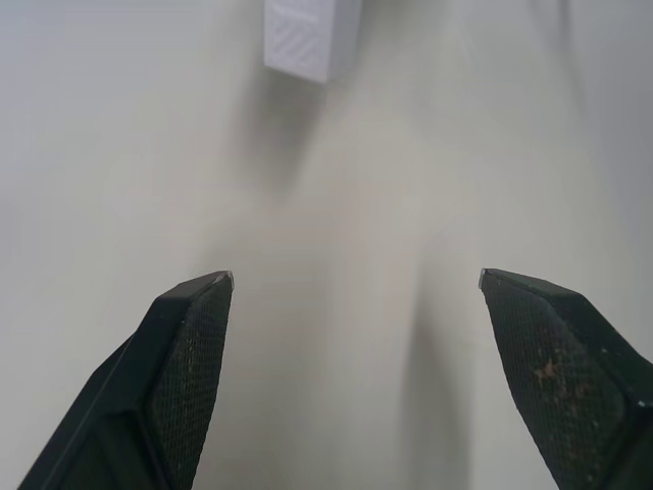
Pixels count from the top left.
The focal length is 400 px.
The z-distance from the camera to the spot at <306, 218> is 15.2 centimeters.
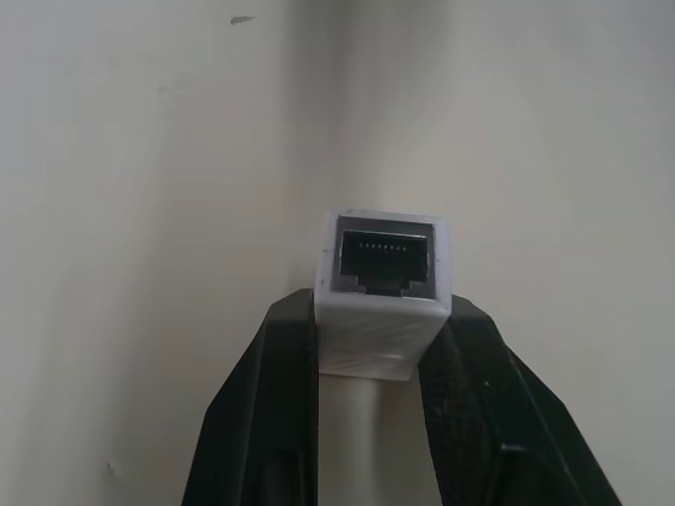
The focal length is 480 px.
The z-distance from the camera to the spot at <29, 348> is 9.5 centimeters.
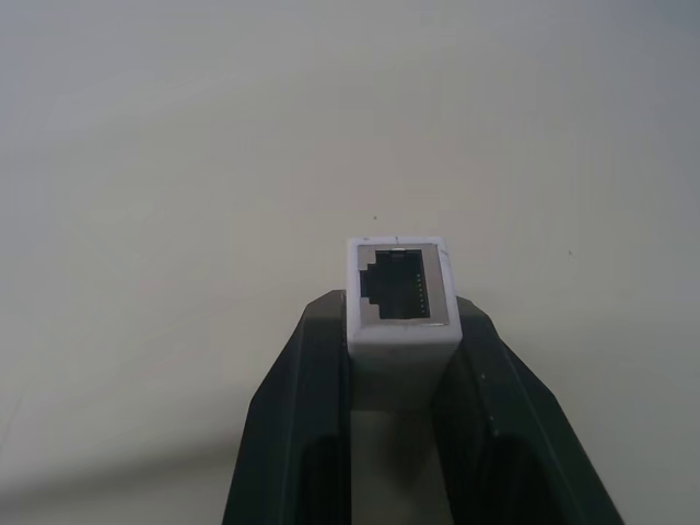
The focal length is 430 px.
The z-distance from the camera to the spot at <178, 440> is 8.3 centimeters.
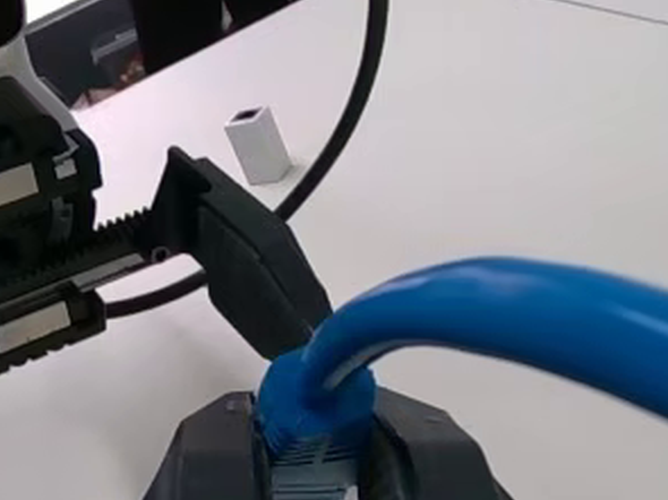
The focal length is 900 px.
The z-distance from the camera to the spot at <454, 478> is 7.5 centimeters.
